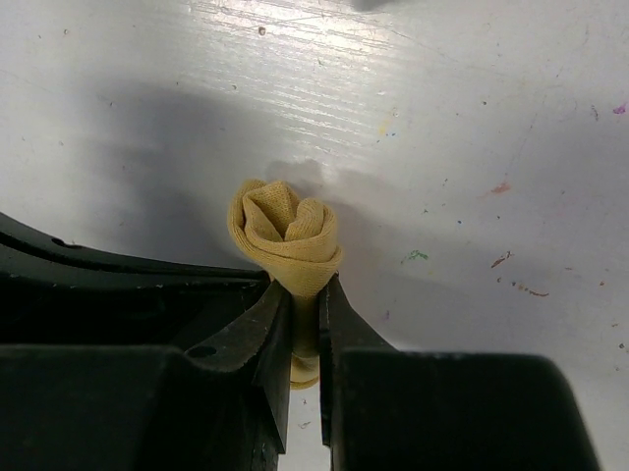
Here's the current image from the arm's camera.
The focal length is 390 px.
Camera distance of the spot at (541, 123)?
[A] 127 mm
[B] 392 mm
[C] 687 mm
[D] 223 mm
A

What is the distance between the camera and the spot at (314, 417)?
[A] 191 mm
[B] 412 mm
A

Does the spot at (313, 235) appear deeper in the image than the spot at (104, 120)?
[A] No
[B] Yes
A

How far apart, point to point, are the spot at (314, 417) and the spot at (418, 162)?
[A] 87 mm
[B] 133 mm
B

